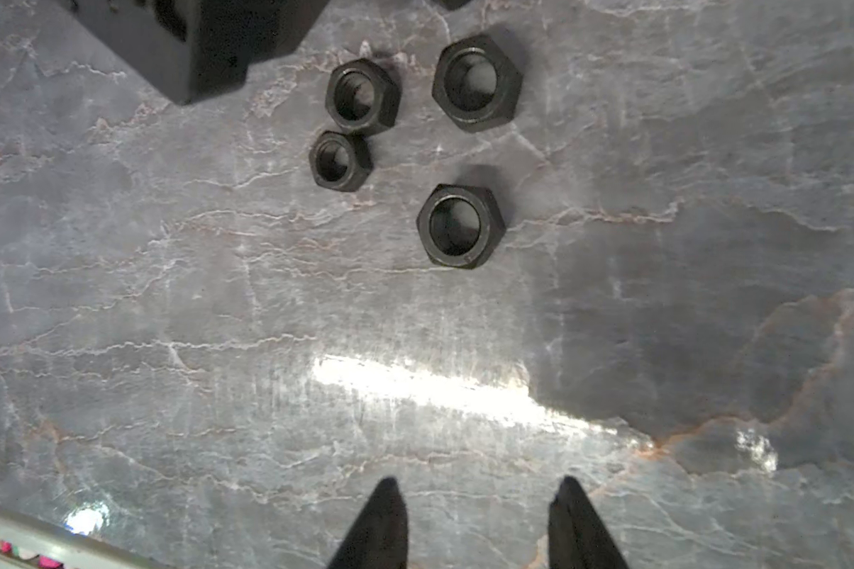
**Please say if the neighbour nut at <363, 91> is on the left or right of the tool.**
Looks like left.

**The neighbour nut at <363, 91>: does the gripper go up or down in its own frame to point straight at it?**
Move the gripper up.

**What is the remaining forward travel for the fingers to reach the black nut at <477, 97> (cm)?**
9.0 centimeters in the pointing direction.

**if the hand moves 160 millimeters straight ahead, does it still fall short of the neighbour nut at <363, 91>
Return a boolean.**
False

